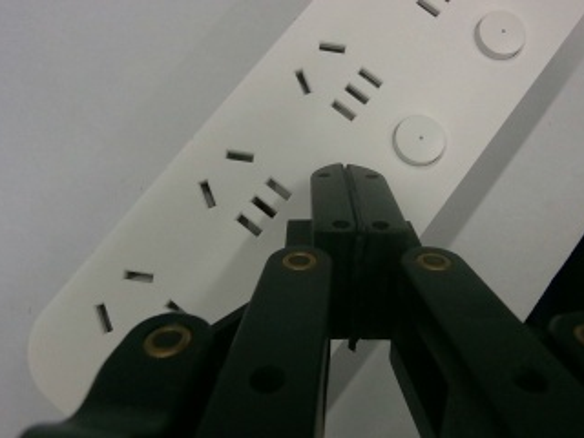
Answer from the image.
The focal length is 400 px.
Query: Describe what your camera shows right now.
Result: My dark gripper, with its jaws closed, is above a white power strip with several sockets and round buttons, lying on a pale surface.
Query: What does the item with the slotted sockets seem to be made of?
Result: It seems to be made of plastic.
Query: Estimate the camera's range to the white power strip at <312, 145>. Answer in a sentence.
Result: The white power strip at <312, 145> is at a depth of 11.4cm.
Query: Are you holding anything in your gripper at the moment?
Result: No, my gripper's jaws are closed with nothing visible between them.
